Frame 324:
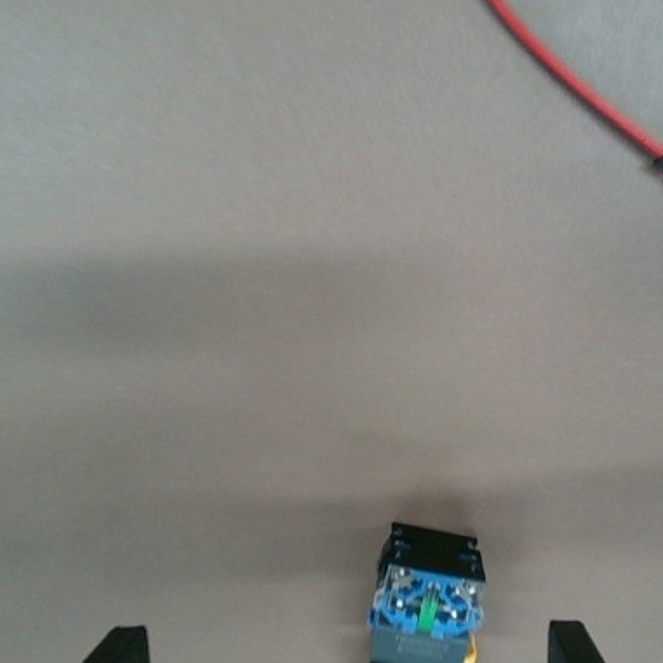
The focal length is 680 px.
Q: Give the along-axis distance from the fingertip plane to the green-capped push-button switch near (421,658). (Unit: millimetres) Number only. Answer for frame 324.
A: 58
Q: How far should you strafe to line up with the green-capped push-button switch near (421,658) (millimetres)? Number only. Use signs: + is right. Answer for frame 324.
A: 19
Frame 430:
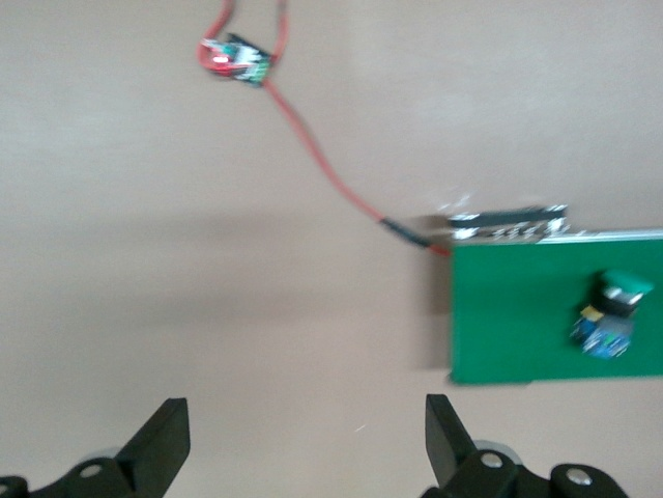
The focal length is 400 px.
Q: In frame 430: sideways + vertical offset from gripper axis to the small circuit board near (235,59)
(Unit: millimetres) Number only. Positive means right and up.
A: (-89, 234)
